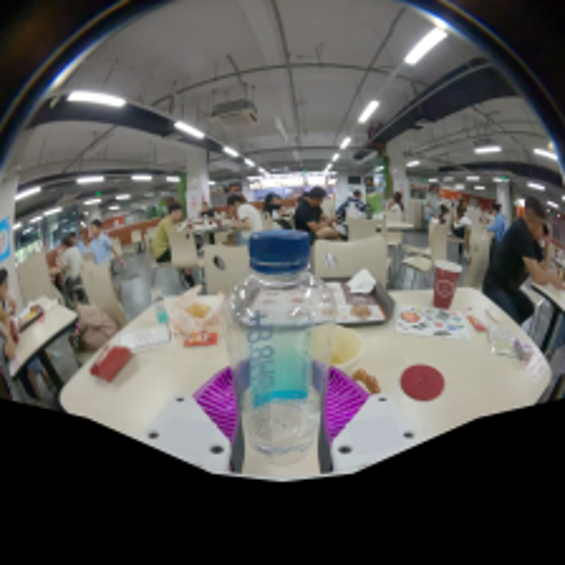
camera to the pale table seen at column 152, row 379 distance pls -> About 34.3 centimetres.
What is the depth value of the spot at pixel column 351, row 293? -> About 64.6 centimetres.
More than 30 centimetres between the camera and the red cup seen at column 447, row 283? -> Yes.
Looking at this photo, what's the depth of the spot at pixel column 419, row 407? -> About 24.8 centimetres.
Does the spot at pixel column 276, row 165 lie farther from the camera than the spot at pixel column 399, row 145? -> Yes.
